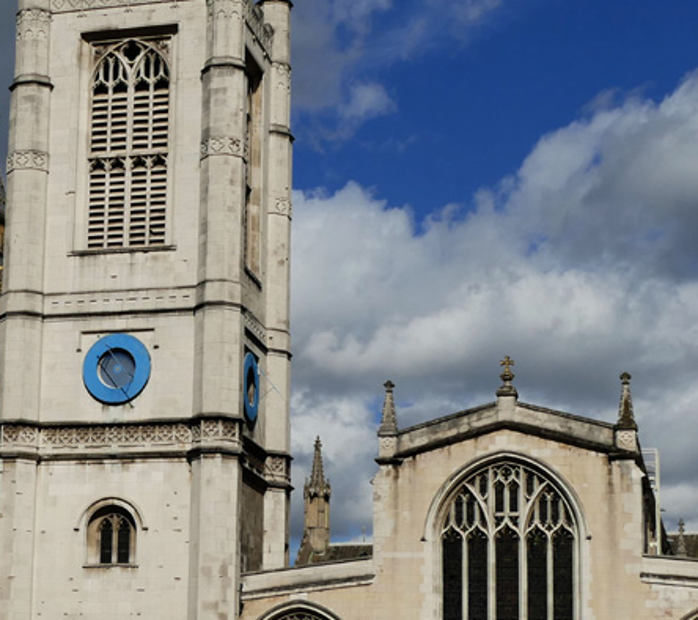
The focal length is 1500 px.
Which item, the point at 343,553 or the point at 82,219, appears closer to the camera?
the point at 82,219

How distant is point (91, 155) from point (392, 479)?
14.7 meters

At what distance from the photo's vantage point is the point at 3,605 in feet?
145

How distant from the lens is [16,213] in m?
47.6

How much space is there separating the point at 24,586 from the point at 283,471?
963cm

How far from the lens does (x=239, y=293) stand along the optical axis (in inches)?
1811

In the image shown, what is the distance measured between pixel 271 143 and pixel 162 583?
16548 millimetres

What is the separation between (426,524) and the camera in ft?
141

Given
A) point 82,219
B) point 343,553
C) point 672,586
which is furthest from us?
point 343,553

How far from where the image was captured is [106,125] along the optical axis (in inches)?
1926

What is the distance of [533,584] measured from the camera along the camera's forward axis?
41839mm

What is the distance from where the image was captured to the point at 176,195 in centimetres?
4756

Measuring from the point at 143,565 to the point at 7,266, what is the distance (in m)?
10.5

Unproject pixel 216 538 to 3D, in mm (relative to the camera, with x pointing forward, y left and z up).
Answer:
(43591, 3894, -6704)

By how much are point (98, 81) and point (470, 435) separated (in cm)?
1743

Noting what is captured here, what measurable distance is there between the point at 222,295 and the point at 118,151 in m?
6.51

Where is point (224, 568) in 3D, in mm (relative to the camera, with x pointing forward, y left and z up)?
(43445, 3652, -7558)

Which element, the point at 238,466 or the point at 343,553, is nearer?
the point at 238,466

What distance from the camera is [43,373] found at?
46.6m

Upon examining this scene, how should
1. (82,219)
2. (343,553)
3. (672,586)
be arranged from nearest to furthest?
(672,586), (82,219), (343,553)

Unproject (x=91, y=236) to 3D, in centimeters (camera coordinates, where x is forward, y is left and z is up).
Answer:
(4776, 823, 234)

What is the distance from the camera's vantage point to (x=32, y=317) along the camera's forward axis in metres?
46.8

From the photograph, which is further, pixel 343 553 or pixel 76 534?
pixel 343 553
